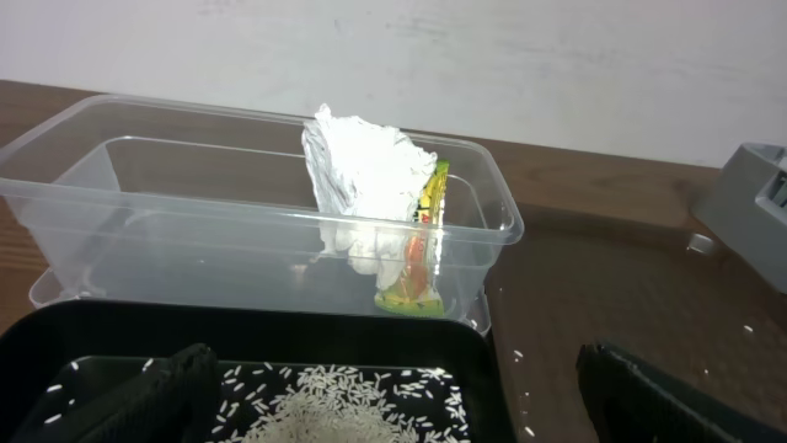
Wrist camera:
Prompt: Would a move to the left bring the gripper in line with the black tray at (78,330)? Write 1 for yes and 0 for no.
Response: 1

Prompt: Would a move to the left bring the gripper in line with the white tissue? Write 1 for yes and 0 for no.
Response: 1

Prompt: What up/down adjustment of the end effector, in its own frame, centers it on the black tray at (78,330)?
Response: 8.9 cm down

